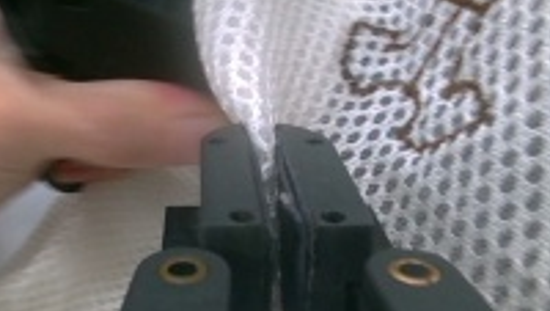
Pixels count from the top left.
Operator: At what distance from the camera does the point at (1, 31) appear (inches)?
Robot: Roughly 6 inches
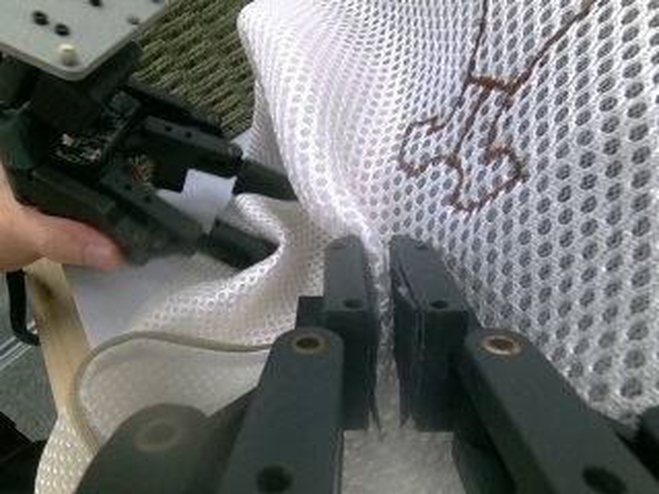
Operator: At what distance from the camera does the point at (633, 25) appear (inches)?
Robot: Roughly 3 inches
